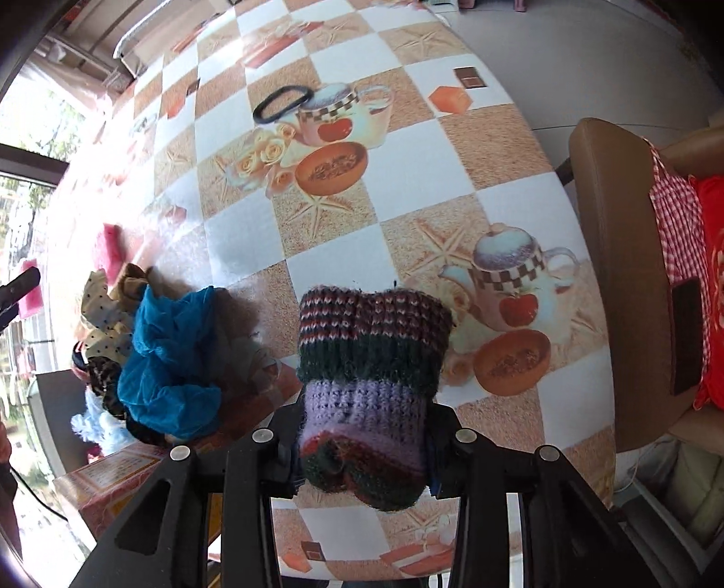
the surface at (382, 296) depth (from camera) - 92 mm
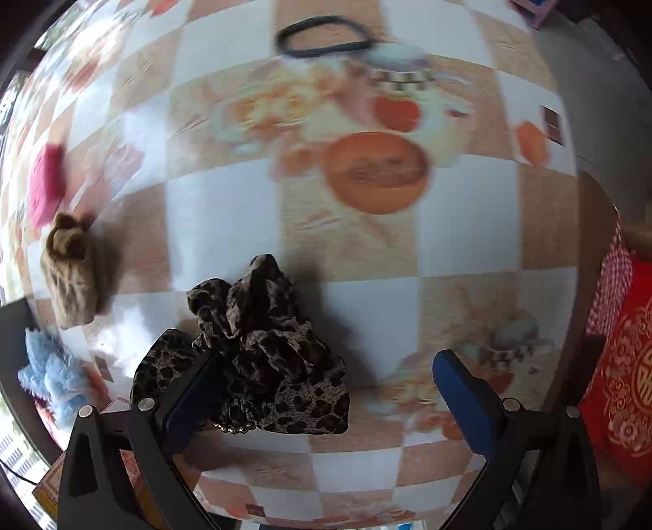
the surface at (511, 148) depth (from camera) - 100 mm
